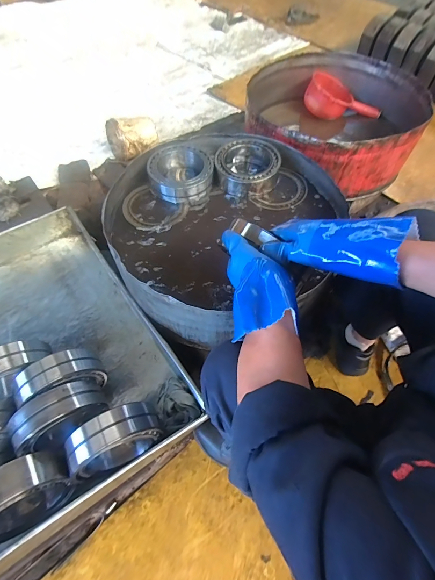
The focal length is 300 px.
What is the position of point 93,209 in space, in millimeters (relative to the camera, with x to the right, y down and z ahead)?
(-467, -300, 1146)

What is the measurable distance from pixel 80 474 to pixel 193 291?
1.310 feet

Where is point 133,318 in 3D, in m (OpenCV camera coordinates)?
(-0.224, 0.076, 0.811)

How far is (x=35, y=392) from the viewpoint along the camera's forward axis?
58.5 centimetres

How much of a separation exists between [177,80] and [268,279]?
176.2cm

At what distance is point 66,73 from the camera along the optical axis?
5.428 ft

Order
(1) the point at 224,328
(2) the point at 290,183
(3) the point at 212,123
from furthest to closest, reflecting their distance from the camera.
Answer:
1. (3) the point at 212,123
2. (2) the point at 290,183
3. (1) the point at 224,328

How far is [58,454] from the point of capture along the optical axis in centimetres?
56.4

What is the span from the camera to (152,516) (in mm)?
686

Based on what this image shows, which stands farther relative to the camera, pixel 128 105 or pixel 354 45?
pixel 354 45

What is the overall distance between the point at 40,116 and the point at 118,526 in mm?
1767

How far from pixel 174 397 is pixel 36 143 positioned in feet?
4.644

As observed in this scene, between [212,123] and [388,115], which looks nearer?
[388,115]

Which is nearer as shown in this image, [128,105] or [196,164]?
[196,164]

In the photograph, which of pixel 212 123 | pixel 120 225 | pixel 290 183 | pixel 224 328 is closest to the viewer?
pixel 224 328

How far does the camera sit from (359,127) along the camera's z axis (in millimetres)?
1174

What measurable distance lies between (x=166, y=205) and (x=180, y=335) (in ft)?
1.095

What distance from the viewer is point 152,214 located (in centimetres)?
76.6

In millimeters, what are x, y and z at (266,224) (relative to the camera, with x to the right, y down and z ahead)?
(121, -161, 752)

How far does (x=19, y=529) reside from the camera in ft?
1.816

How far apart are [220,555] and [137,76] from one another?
2.129 meters

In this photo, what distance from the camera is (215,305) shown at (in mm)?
630

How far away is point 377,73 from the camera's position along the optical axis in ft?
3.379
